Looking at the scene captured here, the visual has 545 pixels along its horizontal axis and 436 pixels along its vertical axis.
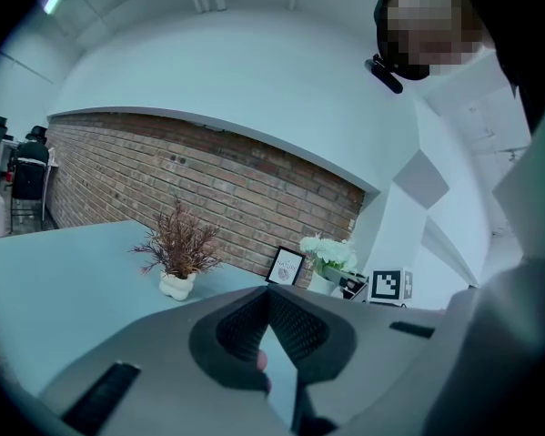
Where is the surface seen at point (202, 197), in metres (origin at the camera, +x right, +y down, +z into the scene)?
(-0.380, -0.109, 0.689)

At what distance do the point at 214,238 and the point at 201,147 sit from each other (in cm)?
52.1

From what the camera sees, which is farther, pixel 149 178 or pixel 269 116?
pixel 149 178

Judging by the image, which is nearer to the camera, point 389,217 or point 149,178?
point 389,217

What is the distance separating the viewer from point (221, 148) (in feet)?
2.240

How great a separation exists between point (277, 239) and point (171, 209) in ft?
2.055

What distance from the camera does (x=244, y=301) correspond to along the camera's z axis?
0.267 ft

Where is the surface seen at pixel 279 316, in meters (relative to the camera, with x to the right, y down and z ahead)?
(0.006, 0.074, 0.090)

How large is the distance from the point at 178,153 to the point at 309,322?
92.7 centimetres

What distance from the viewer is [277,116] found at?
56.7cm

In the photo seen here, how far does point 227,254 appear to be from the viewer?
71.9 centimetres

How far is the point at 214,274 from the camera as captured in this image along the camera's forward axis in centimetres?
56.5

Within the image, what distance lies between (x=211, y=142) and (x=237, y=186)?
303 mm

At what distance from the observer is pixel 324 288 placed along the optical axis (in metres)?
0.329

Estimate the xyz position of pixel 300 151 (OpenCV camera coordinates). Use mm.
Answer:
(137, -320, 618)

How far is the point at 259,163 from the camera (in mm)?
708

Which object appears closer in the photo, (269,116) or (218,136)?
(269,116)

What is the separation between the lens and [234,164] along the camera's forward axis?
695mm

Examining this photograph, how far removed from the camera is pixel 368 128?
2.020 ft

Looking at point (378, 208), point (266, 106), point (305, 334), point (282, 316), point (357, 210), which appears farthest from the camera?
point (357, 210)

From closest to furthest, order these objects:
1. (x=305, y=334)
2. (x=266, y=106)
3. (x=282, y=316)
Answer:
1. (x=305, y=334)
2. (x=282, y=316)
3. (x=266, y=106)

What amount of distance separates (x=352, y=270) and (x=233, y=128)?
765mm

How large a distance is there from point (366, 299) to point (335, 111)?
0.832 metres
